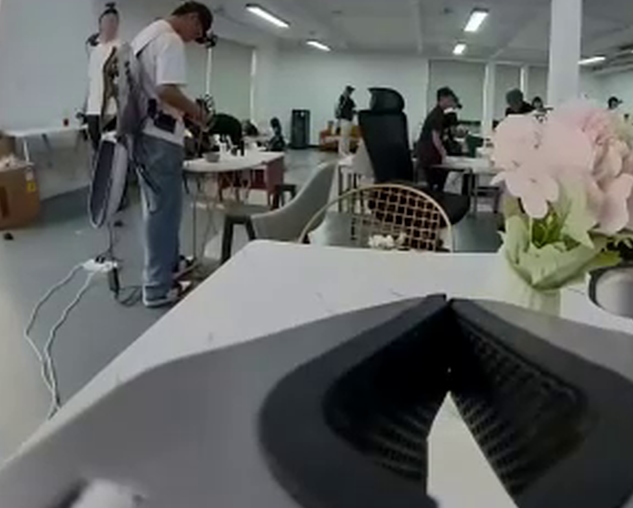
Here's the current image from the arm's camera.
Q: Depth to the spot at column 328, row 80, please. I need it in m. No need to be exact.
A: approximately 5.42 metres
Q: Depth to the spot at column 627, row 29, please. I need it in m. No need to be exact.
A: approximately 2.58 metres
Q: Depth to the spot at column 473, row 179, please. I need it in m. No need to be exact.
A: approximately 2.84 metres
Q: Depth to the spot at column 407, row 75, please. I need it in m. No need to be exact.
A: approximately 4.91 metres
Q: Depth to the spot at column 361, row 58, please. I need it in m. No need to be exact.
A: approximately 5.04 metres
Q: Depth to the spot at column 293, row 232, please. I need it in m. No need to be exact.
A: approximately 1.35 metres
